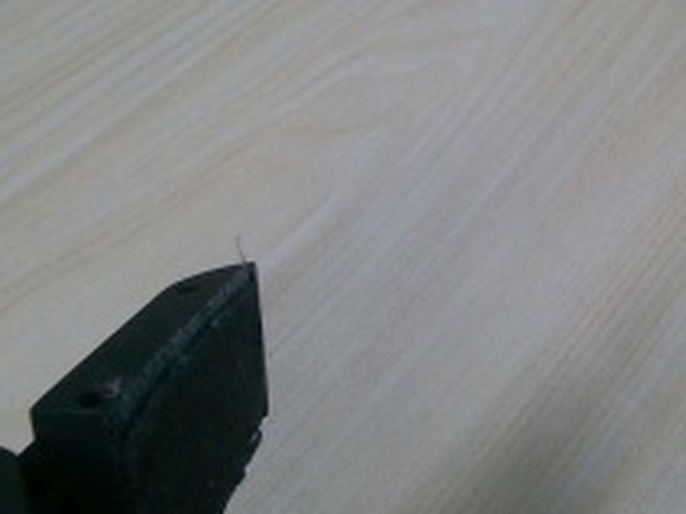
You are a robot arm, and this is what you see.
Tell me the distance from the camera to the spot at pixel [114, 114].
approximately 20.5cm
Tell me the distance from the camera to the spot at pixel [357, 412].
approximately 15.6cm
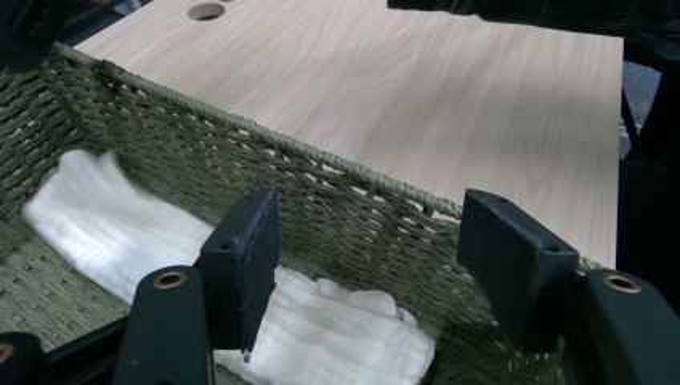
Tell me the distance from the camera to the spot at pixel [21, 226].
approximately 27.1cm
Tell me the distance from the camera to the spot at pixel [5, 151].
approximately 25.7cm
